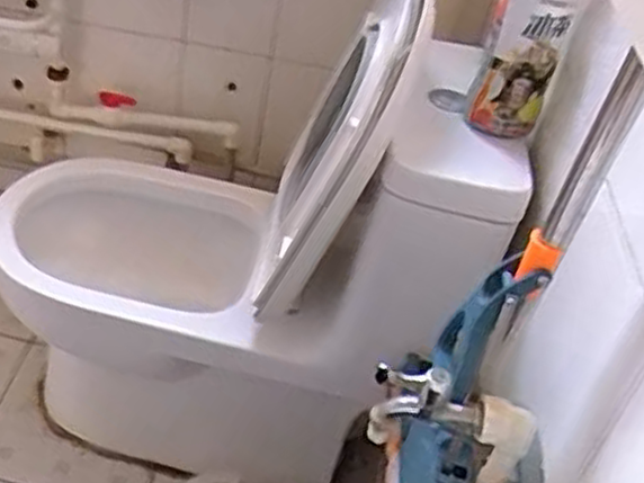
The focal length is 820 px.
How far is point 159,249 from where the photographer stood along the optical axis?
1.468 metres

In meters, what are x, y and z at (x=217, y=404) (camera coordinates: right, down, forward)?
(-0.177, 0.277, 1.390)

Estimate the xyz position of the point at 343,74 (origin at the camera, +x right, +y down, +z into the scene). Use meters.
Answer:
(0.031, -0.237, 1.175)

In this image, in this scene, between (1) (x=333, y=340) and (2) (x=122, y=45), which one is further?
(2) (x=122, y=45)

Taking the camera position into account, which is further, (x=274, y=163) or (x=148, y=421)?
(x=274, y=163)

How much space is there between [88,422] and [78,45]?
2.677 feet

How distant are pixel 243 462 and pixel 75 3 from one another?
101.6 centimetres

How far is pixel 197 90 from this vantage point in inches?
69.84

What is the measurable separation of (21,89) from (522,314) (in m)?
1.372

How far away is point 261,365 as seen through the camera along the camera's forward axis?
1.155 metres

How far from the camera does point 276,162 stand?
5.776 ft

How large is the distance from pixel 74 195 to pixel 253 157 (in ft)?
1.482

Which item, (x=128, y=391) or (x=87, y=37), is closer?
(x=128, y=391)

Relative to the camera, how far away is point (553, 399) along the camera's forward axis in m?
0.788

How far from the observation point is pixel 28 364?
1.502m

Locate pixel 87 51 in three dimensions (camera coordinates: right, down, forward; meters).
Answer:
(-0.512, -0.417, 1.739)

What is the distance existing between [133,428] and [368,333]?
1.822 feet

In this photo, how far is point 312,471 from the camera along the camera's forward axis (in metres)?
1.339

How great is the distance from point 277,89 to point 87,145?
0.453 metres

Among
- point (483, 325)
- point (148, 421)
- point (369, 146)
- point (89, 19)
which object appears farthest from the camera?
point (89, 19)

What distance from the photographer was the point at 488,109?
1021mm

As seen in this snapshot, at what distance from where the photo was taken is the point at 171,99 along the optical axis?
1.782 metres

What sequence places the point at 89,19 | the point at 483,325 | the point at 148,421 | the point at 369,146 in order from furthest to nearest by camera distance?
the point at 89,19 → the point at 148,421 → the point at 369,146 → the point at 483,325
